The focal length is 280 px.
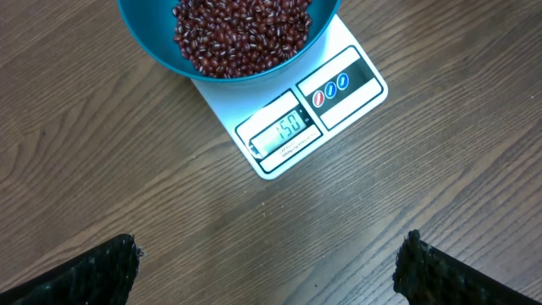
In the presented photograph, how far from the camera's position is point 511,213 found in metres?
0.266

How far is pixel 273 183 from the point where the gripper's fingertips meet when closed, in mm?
187

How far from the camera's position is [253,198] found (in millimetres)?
283

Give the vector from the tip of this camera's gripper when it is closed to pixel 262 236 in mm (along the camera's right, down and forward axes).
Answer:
(-10, 51, 185)

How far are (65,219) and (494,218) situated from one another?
0.444 meters

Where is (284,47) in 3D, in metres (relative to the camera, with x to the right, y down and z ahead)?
(0.010, -0.090, 0.235)

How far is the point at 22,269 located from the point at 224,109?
282 mm

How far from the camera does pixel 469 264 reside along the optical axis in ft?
0.872

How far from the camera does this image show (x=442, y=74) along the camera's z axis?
278mm

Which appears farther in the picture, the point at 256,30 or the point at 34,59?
the point at 34,59

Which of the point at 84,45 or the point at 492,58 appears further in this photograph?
the point at 84,45

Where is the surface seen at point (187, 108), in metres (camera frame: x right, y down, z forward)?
(-0.091, -0.048, 0.293)

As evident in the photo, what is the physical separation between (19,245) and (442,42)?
0.498 metres

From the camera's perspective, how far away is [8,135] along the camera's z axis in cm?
30.6

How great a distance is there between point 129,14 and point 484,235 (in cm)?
36.7

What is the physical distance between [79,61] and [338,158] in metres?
0.305

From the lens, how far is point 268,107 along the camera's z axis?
0.266 m

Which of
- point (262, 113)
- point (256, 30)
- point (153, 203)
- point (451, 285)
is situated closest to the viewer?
point (451, 285)

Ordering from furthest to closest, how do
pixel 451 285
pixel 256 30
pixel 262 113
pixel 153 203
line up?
pixel 153 203, pixel 262 113, pixel 256 30, pixel 451 285

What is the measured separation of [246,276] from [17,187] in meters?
0.272

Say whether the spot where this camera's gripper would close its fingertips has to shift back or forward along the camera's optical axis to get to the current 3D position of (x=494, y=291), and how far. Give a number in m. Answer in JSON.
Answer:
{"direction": "back", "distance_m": 0.036}

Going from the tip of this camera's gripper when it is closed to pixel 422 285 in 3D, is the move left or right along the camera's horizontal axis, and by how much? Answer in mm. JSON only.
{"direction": "right", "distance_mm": 46}

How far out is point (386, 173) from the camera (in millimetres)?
276

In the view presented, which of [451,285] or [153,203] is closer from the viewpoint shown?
[451,285]

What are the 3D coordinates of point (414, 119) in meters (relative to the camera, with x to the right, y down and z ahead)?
(0.144, -0.035, 0.277)

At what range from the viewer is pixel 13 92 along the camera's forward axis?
309 mm

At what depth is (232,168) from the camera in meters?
0.286
